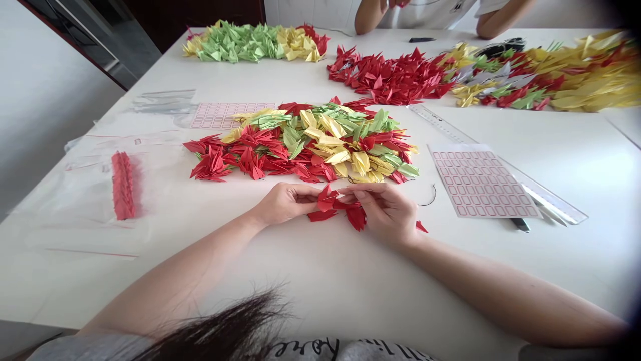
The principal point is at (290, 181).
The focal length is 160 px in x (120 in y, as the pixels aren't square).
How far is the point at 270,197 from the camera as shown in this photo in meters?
0.237

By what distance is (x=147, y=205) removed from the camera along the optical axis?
0.970 ft

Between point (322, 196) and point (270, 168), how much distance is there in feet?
0.421

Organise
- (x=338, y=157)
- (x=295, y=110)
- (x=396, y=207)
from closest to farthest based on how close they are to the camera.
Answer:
1. (x=396, y=207)
2. (x=338, y=157)
3. (x=295, y=110)

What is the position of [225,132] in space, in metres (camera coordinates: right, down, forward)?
(-0.151, -0.150, 0.367)

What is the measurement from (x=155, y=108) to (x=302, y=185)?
1.564ft

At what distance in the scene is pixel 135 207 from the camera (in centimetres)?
29.6

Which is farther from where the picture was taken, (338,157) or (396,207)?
(338,157)

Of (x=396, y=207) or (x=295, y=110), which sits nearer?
(x=396, y=207)

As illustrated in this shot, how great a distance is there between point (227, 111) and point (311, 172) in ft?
1.004

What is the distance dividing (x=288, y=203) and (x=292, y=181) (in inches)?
3.66

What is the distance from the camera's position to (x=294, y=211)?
0.223 meters

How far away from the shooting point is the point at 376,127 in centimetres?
30.5

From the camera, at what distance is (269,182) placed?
0.312 m

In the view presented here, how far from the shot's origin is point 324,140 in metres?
0.291

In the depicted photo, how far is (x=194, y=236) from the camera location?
26.2cm

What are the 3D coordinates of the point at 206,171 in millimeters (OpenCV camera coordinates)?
(-155, -25, 293)

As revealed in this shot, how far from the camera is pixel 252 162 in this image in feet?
0.975

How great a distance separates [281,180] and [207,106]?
13.12 inches

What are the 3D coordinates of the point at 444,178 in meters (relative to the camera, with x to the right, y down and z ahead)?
(0.298, -0.007, 0.305)

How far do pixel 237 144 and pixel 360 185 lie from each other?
25.3 cm

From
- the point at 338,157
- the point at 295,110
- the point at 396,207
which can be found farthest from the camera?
the point at 295,110
